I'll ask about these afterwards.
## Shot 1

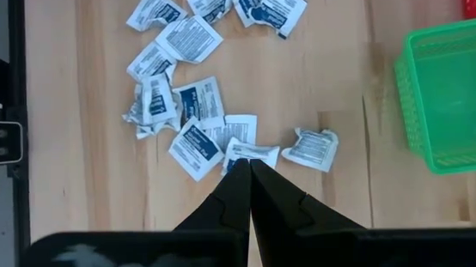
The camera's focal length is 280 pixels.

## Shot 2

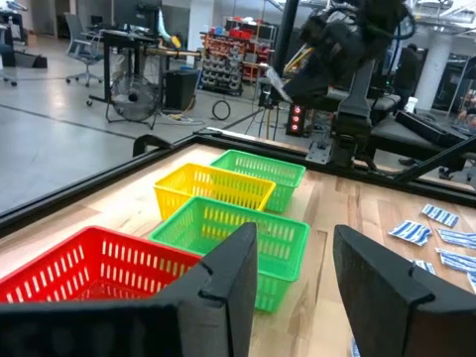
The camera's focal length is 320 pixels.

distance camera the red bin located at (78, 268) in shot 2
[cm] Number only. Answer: 32.6
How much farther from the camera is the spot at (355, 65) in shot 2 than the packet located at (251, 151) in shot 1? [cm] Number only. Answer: 17.6
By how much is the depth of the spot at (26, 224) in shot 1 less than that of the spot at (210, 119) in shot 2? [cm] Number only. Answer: 332.6
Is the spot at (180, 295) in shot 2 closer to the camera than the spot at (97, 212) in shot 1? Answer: Yes
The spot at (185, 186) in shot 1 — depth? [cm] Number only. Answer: 30.5
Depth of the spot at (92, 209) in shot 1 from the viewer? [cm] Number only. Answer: 31.8
